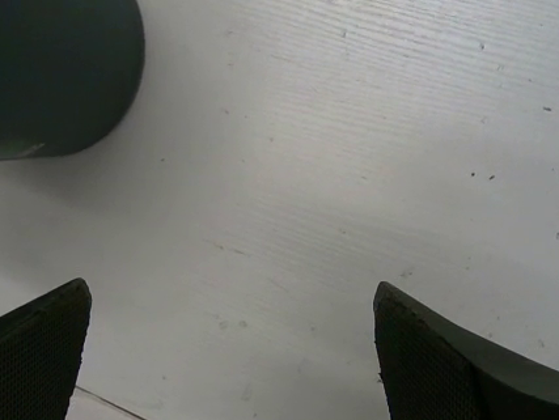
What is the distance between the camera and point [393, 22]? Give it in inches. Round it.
Roughly 13 in.
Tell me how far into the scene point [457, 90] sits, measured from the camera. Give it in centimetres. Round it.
Roughly 32 cm from the viewpoint.
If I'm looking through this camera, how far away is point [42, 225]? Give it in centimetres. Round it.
I'd say 40 cm.
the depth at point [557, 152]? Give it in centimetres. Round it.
Close to 30 cm.
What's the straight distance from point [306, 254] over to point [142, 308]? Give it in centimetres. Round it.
~14 cm
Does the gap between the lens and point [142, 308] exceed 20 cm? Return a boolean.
True
